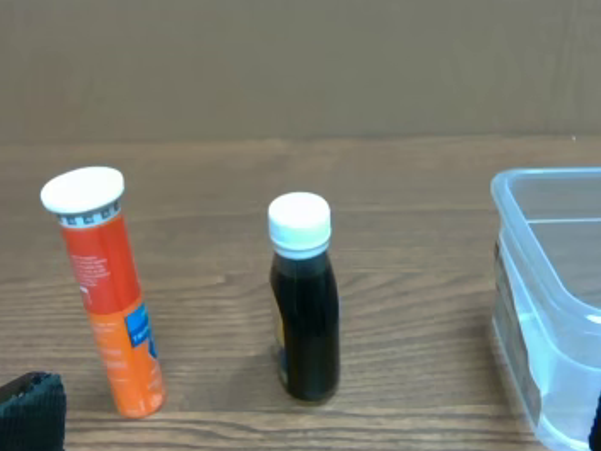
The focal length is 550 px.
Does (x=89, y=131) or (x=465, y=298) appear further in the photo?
(x=89, y=131)

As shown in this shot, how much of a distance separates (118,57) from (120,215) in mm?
383

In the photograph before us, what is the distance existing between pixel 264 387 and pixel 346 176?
0.263 meters

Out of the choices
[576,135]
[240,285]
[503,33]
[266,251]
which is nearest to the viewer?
[240,285]

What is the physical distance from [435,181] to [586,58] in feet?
0.722

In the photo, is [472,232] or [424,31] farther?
[424,31]

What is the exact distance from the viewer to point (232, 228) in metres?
0.464

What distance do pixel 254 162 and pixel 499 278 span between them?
30.8cm

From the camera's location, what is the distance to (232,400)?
0.310 m

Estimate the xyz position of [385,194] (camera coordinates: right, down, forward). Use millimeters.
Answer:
(77, -28, 498)

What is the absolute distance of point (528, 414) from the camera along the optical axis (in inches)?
11.29

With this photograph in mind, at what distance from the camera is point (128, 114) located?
0.609m

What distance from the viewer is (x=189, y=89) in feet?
1.937

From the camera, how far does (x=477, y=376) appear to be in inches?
12.32

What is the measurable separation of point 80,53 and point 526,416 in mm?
528

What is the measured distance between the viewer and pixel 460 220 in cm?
45.5

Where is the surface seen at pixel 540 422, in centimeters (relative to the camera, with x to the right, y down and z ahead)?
(11.7, 9.6, 26.5)

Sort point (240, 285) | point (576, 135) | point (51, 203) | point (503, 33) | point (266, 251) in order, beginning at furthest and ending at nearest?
1. point (576, 135)
2. point (503, 33)
3. point (266, 251)
4. point (240, 285)
5. point (51, 203)

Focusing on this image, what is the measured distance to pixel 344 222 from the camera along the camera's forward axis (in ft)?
1.515

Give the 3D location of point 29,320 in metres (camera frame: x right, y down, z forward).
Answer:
(-0.181, 0.064, 0.379)

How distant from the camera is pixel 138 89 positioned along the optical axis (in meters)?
0.593

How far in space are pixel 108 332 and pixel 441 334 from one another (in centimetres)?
19.5

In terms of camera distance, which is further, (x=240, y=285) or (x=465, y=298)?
(x=240, y=285)
